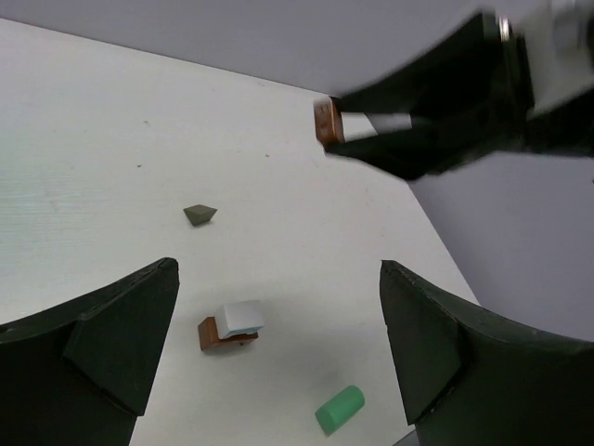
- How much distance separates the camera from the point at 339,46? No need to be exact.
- About 79 centimetres
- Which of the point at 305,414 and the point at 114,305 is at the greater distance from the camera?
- The point at 305,414
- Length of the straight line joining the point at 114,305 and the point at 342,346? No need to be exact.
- About 46 centimetres
